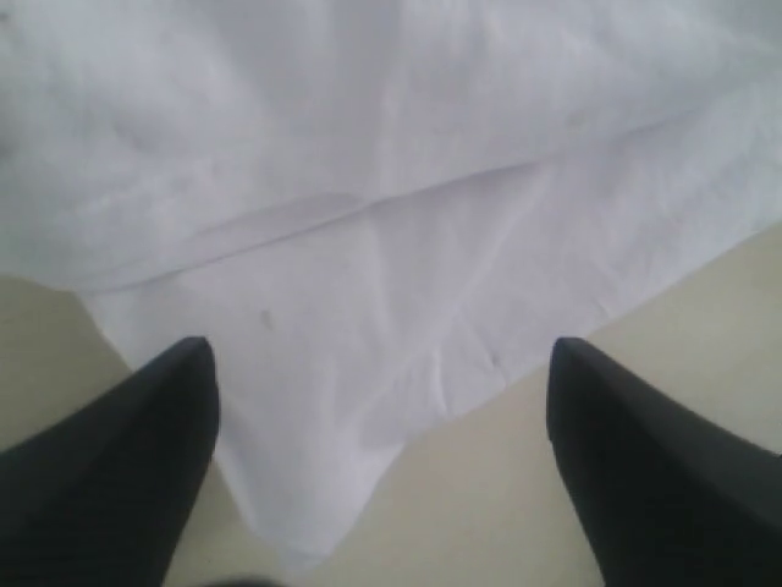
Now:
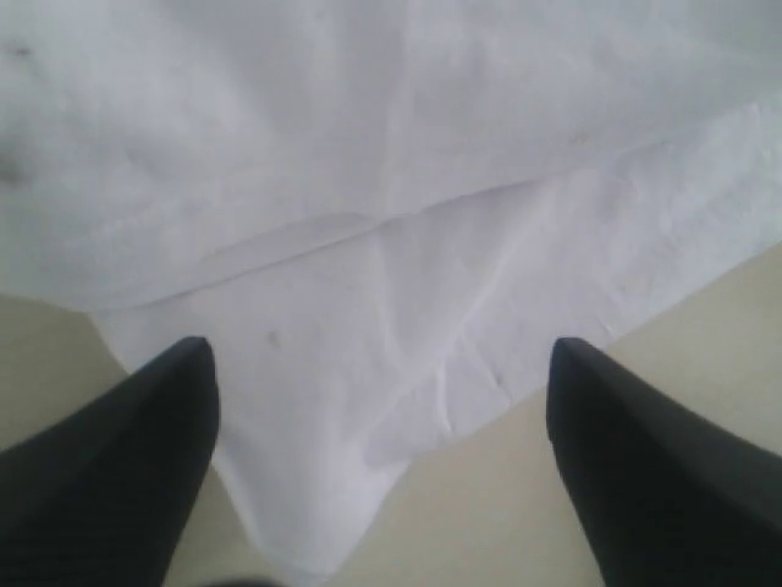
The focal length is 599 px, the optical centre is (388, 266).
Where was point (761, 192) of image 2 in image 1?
[760, 172]
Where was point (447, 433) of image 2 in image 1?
[443, 415]
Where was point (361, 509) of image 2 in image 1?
[356, 490]
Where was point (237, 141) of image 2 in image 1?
[227, 119]
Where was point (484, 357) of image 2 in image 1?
[479, 339]
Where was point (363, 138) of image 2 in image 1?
[356, 117]
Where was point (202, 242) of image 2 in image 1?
[193, 223]
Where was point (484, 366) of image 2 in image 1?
[480, 348]
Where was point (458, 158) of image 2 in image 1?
[453, 137]
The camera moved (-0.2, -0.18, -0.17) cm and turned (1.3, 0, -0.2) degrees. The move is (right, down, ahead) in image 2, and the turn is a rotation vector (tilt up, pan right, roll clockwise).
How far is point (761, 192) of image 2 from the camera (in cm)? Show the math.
Same point in image 1: (760, 172)
Lens distortion: small
Corrected for the turn = (760, 172) rotated by (-1.3, 0, 0.2) degrees = (759, 187)
Shift in y = 187 - 192 = -5 px, too small to triangulate
Depth by eye ~ 25.2 cm
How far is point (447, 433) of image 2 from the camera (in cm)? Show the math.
Same point in image 1: (443, 415)
Lens distortion: small
Corrected for the turn = (443, 415) rotated by (-1.3, 0, 0.2) degrees = (443, 430)
Shift in x = 443 - 447 = -4 px, too small to triangulate
Depth by eye ~ 22.8 cm
